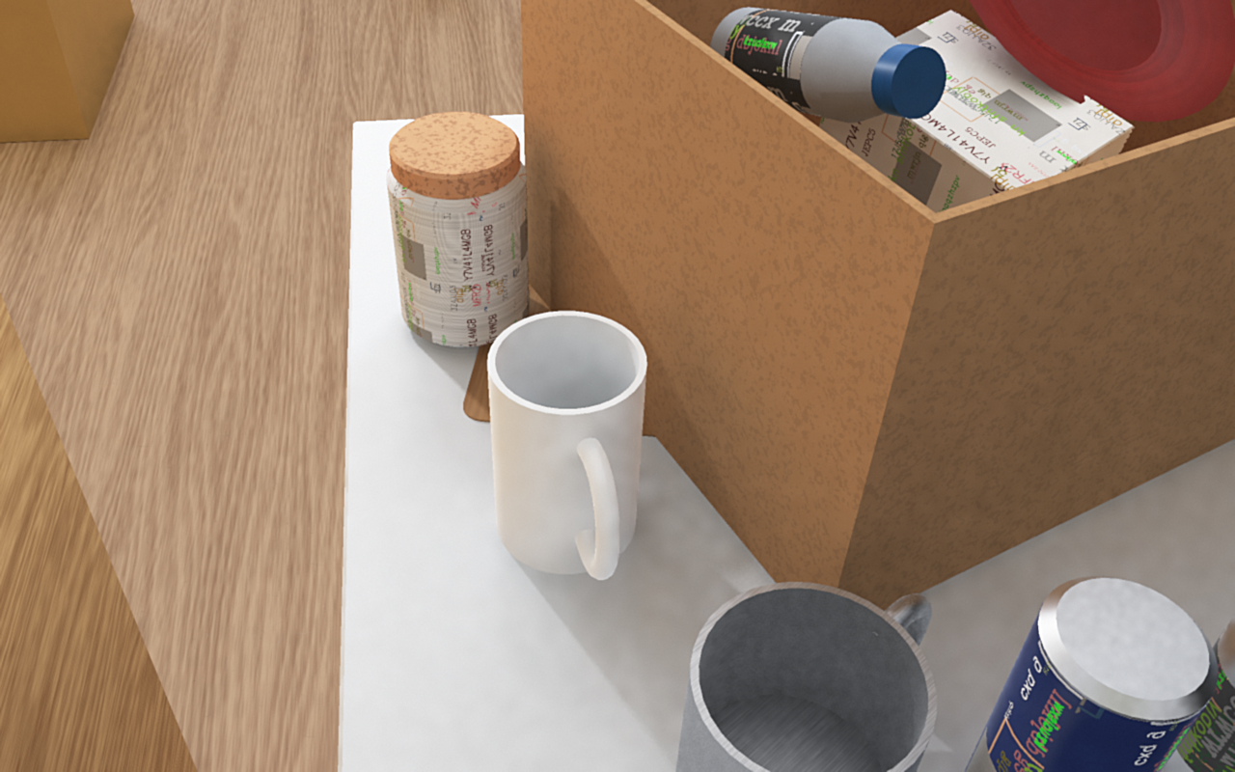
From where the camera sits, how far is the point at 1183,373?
0.519 meters

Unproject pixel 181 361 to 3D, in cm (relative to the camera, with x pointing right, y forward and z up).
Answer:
(-78.8, 202.5, 4.5)

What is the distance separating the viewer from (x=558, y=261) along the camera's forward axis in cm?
63.5

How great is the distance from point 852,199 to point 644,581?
0.217 m

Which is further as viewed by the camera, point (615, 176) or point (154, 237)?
point (154, 237)

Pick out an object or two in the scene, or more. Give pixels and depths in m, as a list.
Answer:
- bottle (832, 64): 0.492 m
- mug (566, 440): 0.464 m

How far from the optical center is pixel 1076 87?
0.558 metres

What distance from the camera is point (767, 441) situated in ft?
1.599

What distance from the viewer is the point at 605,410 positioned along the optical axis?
45.9 centimetres

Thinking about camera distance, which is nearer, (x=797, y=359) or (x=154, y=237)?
(x=797, y=359)

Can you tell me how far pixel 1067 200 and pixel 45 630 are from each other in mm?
874

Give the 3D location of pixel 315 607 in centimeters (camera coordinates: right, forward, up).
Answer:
(-44.1, 163.2, -32.3)

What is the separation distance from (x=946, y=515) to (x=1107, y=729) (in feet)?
0.516

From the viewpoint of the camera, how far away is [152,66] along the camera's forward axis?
2.875m

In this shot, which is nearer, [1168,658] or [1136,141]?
[1168,658]

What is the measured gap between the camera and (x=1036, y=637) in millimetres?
350

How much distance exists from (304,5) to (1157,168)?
3155 millimetres

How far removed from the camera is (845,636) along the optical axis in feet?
1.431
